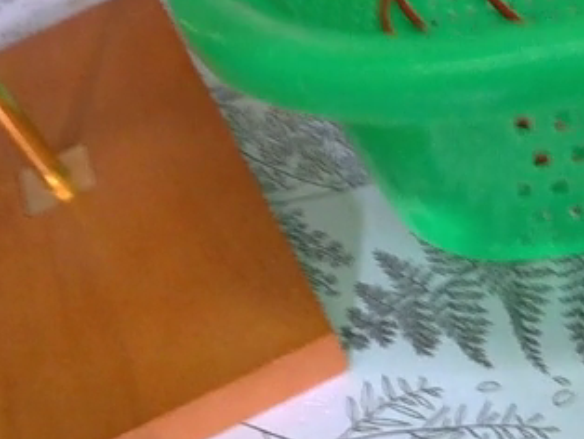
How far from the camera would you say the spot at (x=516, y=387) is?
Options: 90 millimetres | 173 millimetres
173 millimetres
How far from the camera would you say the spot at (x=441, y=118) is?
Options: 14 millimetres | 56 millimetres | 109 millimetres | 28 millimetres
109 millimetres
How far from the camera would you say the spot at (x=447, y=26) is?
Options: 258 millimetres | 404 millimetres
258 millimetres
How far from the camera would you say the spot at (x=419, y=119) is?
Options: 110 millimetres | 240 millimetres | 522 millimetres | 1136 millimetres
110 millimetres
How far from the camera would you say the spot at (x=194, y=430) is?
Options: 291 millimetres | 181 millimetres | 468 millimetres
181 millimetres
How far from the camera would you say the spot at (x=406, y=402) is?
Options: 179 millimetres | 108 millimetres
179 millimetres
